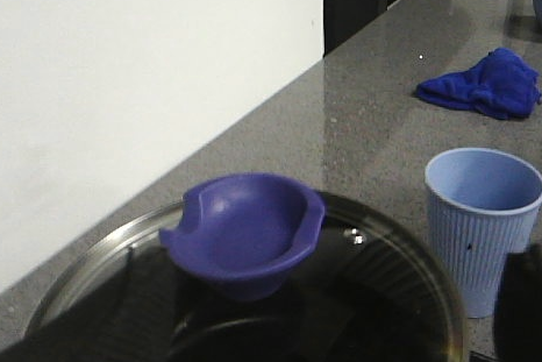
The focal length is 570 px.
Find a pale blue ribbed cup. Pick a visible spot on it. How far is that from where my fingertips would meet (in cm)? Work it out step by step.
Where the fingertips would meet: pixel (335, 289), depth ≈ 11.6 cm
Pale blue ribbed cup: pixel (485, 193), depth ≈ 43.8 cm
Ahead = object depth - fingertip depth = 43.8 - 11.6 = 32.2 cm
Right of the fingertips ≈ 11.3 cm
Down from the fingertips ≈ 1.8 cm
Straight-line distance = sqrt(ahead^2 + right^2 + down^2) = sqrt(32.2^2 + 11.3^2 + 1.8^2) = 34.2 cm
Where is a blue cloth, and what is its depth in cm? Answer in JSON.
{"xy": [498, 86], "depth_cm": 73.2}
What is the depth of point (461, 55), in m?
0.90
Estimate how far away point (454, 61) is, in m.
0.87
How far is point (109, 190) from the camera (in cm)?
52.2
